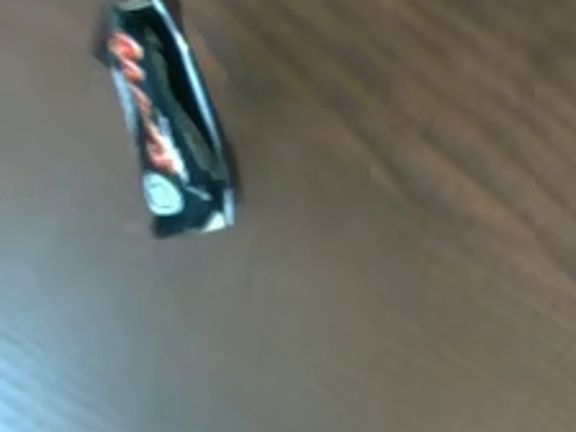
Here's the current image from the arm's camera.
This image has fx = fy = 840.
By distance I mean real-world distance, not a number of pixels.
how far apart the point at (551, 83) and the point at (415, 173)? About 6.2 cm.
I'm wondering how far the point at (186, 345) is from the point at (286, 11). About 12.6 cm.
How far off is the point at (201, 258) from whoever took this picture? About 30.0 cm.
